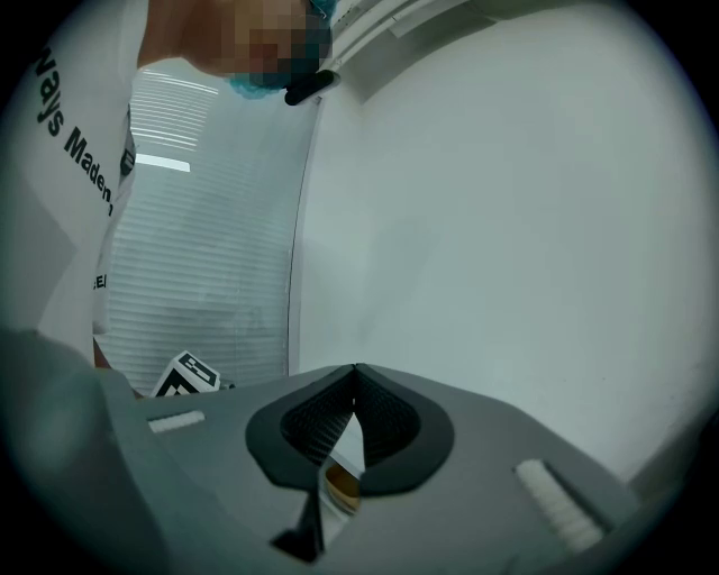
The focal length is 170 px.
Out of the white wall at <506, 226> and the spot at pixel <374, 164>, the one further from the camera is the spot at pixel <374, 164>.
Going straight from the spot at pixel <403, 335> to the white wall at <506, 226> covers 44.9 cm.
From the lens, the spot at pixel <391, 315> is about 59.3 cm away.
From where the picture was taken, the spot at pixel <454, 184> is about 46.5 cm away.
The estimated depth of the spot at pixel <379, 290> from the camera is 64.2 cm.
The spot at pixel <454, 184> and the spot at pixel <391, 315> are 49.4 cm apart.
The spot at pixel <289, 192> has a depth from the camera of 59.9 cm.
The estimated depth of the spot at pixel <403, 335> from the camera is 54.8 cm.
